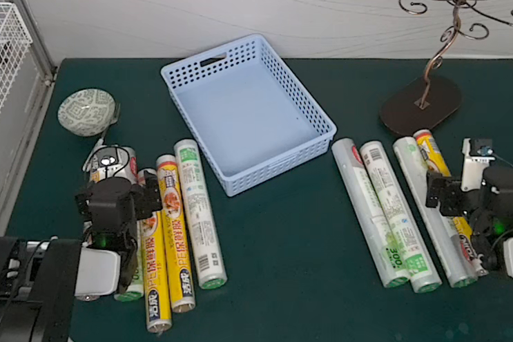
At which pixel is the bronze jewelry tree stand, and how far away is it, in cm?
(424, 101), 113.4 cm
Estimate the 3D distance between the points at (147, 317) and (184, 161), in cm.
29.8
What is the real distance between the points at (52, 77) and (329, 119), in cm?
69.8
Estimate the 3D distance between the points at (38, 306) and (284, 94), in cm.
76.7
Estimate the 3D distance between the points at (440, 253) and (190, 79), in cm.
64.3
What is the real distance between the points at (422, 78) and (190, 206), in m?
0.541
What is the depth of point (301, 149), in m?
0.986
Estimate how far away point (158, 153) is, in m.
1.030
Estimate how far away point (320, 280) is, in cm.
87.4
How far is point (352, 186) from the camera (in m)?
0.984
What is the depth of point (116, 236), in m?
0.737
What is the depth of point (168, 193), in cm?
96.3
